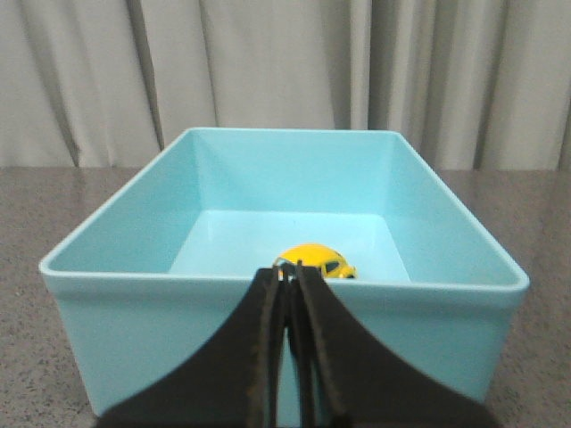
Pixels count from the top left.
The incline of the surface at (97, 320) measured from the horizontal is 86°.
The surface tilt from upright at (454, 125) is 3°.
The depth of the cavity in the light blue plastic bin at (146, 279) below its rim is 4 in.
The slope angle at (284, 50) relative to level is 88°.
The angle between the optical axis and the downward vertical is 66°.
